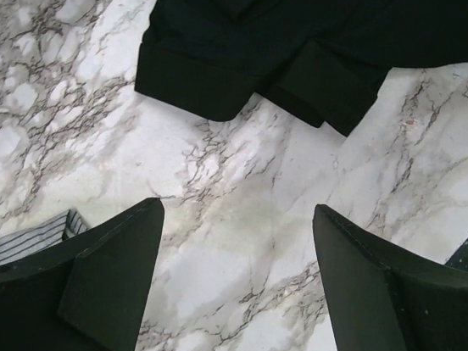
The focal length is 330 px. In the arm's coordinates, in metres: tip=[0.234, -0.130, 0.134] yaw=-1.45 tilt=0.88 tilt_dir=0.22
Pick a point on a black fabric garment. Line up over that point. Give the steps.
Black fabric garment: at (309, 36)
Where the gripper would land: (254, 194)
Offset right in the picture ≈ 0.042 m
Offset up in the picture ≈ 0.113 m
Picture right, in the arm's axes = (cos(yaw), sin(yaw)) = (cos(-1.45), sin(-1.45)) = (0.121, -0.993)
Picture up, in the arm's axes = (-sin(yaw), cos(yaw)) = (0.993, 0.121)
Move = offset right · picture right + offset up · picture up = 0.042 · (0.121, -0.993) + 0.113 · (0.993, 0.121) = (0.117, -0.028) m
Goal = tip + move = (0.234, -0.130) + (0.117, -0.028) = (0.351, -0.158) m
Distance to move = √(0.117² + (-0.028)²) = 0.120 m
Already lined up (within 0.02 m)? 0.120 ≥ 0.02, so no
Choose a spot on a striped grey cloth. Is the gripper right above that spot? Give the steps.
Striped grey cloth: at (20, 243)
Where the gripper would land: (254, 194)
Offset right in the picture ≈ -0.196 m
Offset up in the picture ≈ -0.041 m
Picture right, in the arm's axes = (cos(yaw), sin(yaw)) = (cos(-1.45), sin(-1.45)) = (0.121, -0.993)
Picture up, in the arm's axes = (-sin(yaw), cos(yaw)) = (0.993, 0.121)
Move = offset right · picture right + offset up · picture up = -0.196 · (0.121, -0.993) + (-0.041) · (0.993, 0.121) = (-0.064, 0.190) m
Goal = tip + move = (0.234, -0.130) + (-0.064, 0.190) = (0.170, 0.060) m
Distance to move = √((-0.064)² + 0.190²) = 0.200 m
Lined up (within 0.02 m)? 0.200 ≥ 0.02, so no
